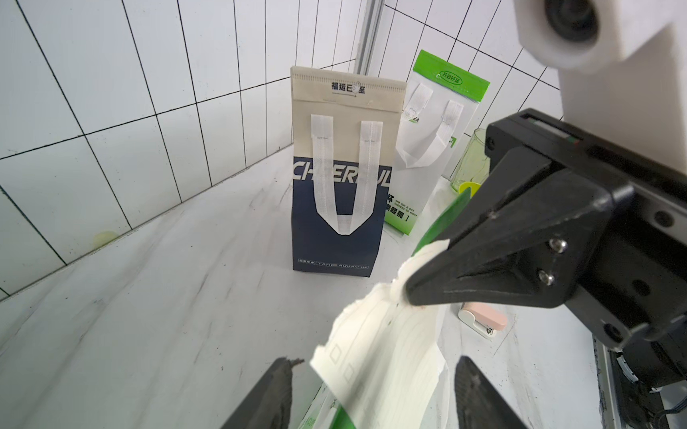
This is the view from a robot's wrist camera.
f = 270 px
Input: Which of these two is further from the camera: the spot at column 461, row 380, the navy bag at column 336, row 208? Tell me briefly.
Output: The navy bag at column 336, row 208, it's more distant.
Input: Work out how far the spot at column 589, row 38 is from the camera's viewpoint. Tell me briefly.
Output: I'd say 70 millimeters.
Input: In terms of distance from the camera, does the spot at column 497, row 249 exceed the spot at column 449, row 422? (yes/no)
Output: No.
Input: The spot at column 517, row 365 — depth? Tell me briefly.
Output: About 381 millimeters from the camera.
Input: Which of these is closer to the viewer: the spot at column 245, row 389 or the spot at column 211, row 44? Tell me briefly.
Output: That's the spot at column 245, row 389.
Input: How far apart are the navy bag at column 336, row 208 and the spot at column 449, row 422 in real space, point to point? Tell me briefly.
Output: Approximately 282 millimeters.
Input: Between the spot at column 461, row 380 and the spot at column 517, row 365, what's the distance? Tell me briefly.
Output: That's roughly 414 millimeters.
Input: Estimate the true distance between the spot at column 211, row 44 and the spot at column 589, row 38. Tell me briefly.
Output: Somewhere around 444 millimeters.
